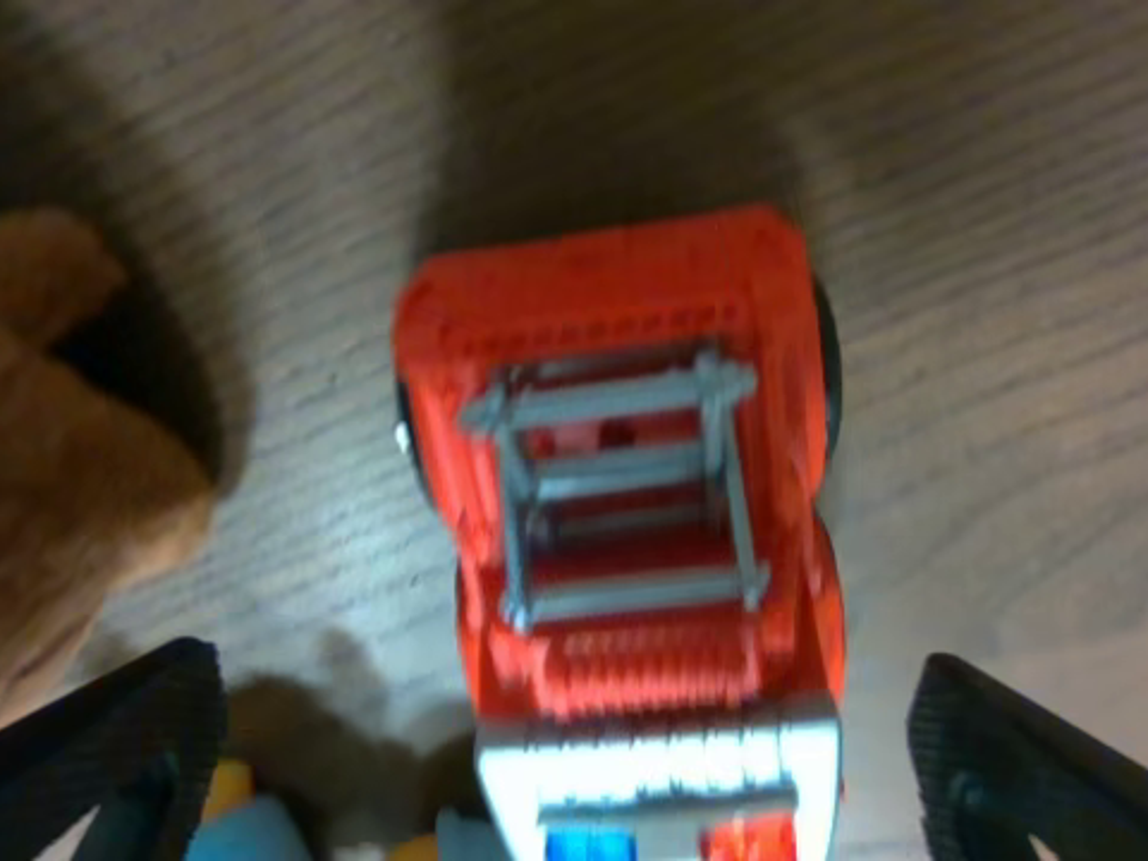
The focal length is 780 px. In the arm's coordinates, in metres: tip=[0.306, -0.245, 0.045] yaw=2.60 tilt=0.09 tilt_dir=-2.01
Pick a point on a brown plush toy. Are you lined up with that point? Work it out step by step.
Brown plush toy: pixel (1, 498)
Where the gripper would land: (553, 712)
Offset right in the picture ~ -0.075 m
Offset up in the picture ~ 0.020 m
Picture right, in the arm's axes = (cos(yaw), sin(yaw)) = (cos(2.60), sin(2.60)) = (-0.857, 0.516)
Picture up, in the arm's axes = (-sin(yaw), cos(yaw)) = (-0.516, -0.857)
Move = offset right * picture right + offset up * picture up = -0.075 * (-0.857, 0.516) + 0.020 * (-0.516, -0.857) = (0.054, -0.056) m
Target = tip + move = (0.306, -0.245) + (0.054, -0.056) = (0.360, -0.301) m
Length of the move = sqrt(0.054**2 + (-0.056)**2) = 0.078 m
Lined up (within 0.02 m)? 0.078 >= 0.02, so no
